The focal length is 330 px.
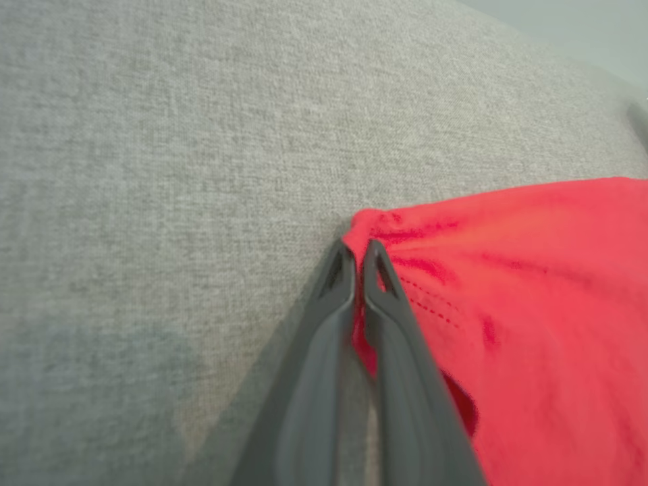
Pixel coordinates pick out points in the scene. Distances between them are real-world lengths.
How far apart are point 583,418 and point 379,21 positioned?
0.182m

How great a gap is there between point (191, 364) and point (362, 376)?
43 millimetres

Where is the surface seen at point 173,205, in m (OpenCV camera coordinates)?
(-0.037, -0.009, 0.084)

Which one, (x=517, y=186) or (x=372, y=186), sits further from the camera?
(x=517, y=186)

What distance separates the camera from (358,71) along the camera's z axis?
0.418 feet

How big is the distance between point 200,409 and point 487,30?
0.249m

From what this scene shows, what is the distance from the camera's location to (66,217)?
7.5cm

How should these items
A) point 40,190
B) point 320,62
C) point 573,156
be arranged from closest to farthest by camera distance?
point 40,190, point 320,62, point 573,156

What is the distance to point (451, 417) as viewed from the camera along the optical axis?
0.184 ft

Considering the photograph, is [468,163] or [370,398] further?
[468,163]

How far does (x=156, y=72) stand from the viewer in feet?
0.310

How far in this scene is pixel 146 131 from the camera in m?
0.088

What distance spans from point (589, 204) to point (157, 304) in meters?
0.197

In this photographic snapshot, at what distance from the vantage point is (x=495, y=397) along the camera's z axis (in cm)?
9.9

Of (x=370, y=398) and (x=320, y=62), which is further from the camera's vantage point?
(x=320, y=62)

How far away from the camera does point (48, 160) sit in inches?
3.05

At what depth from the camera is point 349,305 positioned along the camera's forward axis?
77mm

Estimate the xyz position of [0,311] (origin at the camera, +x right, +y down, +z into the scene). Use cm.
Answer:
(-6.3, 1.3, 6.6)

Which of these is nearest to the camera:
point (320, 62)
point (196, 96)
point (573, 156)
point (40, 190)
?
point (40, 190)

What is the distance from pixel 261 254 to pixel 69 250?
0.135 ft

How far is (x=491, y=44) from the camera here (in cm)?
18.9

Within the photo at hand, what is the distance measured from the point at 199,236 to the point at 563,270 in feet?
0.453

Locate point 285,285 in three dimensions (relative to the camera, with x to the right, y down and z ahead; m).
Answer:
(-0.010, 0.011, 0.088)
